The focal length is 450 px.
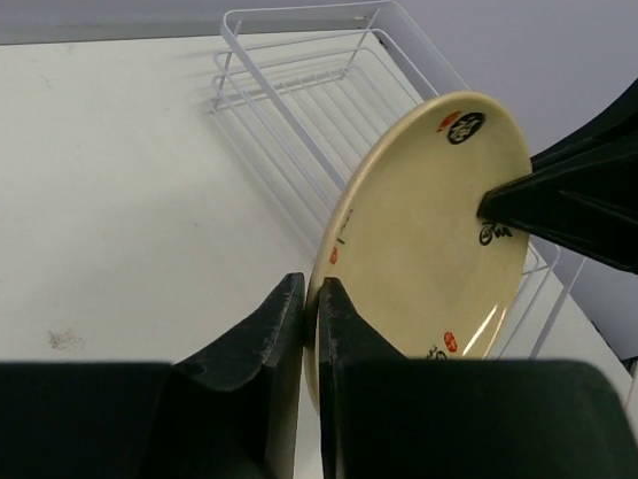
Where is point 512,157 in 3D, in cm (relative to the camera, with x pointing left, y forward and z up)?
(-8.9, 20.2, 3.7)

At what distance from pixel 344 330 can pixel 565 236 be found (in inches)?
6.46

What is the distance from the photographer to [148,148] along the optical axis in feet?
1.353

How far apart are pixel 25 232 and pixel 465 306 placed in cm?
30.4

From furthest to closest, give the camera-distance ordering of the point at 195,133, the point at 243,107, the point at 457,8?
1. the point at 457,8
2. the point at 243,107
3. the point at 195,133

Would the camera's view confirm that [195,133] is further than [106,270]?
Yes

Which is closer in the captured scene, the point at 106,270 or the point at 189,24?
the point at 106,270

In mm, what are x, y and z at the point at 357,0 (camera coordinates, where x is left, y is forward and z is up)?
(-64, 735, 397)

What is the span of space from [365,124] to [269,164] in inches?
7.47

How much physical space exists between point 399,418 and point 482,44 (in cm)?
78.2

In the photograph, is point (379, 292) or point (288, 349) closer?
point (288, 349)

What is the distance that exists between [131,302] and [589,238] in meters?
0.305

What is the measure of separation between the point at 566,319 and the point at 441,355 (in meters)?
0.530

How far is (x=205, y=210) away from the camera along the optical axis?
1.357 feet

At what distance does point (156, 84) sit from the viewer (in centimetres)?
45.2

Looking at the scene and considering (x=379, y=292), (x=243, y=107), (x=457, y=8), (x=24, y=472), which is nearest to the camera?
(x=24, y=472)

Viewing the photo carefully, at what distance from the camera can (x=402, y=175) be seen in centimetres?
17.4

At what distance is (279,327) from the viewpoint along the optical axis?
3.96 inches

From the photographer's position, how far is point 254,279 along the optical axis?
0.406m

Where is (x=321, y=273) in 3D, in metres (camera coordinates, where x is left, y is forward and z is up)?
(-0.001, 0.141, -0.011)

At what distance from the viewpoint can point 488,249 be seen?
0.223 meters

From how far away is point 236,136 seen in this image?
47.8 cm

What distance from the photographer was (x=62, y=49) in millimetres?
413
